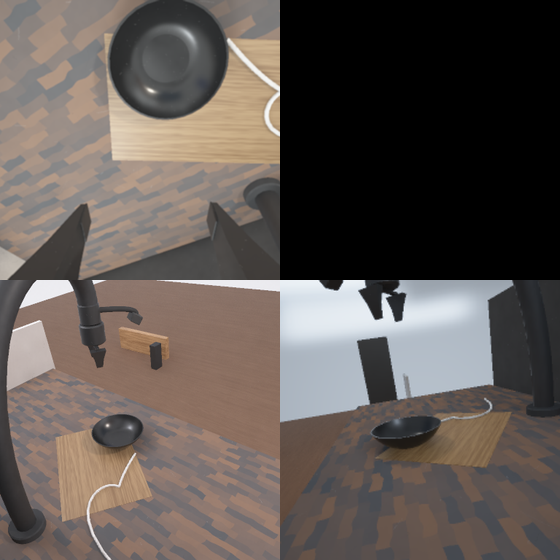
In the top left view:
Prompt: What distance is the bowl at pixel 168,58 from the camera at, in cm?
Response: Approx. 35.6 cm

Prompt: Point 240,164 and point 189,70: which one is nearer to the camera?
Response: Point 189,70

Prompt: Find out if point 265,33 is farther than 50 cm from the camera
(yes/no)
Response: No

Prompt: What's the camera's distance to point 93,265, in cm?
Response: Approx. 72.3 cm

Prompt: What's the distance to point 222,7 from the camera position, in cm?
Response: Approx. 31.9 cm

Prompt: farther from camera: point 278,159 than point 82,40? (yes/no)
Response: Yes

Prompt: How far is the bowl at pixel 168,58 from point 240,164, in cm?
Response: Approx. 27.7 cm

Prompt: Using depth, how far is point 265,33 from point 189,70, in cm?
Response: Approx. 12.2 cm

